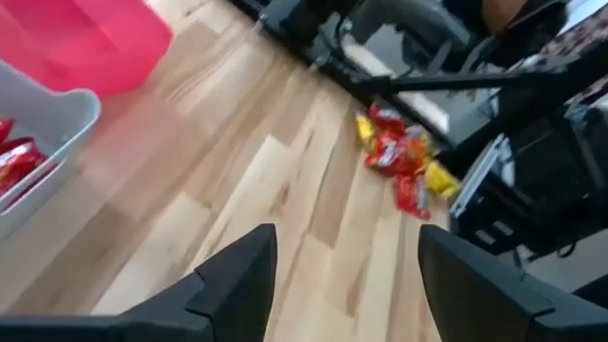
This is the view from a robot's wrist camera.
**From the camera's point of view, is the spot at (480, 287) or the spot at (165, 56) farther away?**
spot at (165, 56)

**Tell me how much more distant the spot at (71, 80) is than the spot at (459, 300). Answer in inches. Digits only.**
9.2

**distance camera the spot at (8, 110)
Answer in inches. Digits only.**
12.1

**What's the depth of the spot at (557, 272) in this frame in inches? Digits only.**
88.7

